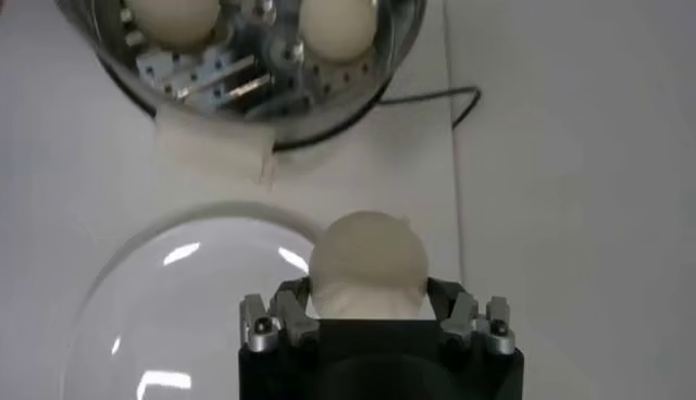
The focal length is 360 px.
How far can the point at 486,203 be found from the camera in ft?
1.710

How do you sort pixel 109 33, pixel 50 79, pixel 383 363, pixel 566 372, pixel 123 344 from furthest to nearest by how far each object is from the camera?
pixel 566 372, pixel 50 79, pixel 123 344, pixel 109 33, pixel 383 363

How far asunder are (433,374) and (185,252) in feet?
1.167

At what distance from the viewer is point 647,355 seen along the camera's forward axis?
530mm

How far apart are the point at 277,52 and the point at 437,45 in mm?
317

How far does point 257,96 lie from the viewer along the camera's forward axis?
1.089ft

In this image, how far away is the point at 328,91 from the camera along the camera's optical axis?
35.0cm

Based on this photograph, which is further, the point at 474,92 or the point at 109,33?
the point at 474,92

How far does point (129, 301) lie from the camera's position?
1.282 ft

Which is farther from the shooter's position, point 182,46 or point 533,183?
point 533,183

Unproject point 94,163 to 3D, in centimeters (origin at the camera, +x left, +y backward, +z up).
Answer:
(30.4, -42.1, 4.8)

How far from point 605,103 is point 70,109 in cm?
79.2

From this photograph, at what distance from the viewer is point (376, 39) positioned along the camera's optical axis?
0.371 metres

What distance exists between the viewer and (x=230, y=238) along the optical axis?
0.426 metres

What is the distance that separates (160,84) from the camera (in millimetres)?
313

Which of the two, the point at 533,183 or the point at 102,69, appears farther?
the point at 533,183

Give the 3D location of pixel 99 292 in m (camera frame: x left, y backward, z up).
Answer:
(0.267, -0.377, -0.094)

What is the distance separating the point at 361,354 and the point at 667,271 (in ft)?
2.149

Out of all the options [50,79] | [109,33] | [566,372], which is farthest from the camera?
[566,372]

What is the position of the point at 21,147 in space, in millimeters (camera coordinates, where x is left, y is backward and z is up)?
(376, -407, 65)

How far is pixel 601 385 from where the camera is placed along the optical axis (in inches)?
19.85

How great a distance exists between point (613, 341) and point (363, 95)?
1.732 ft

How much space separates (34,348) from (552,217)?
2.191 ft
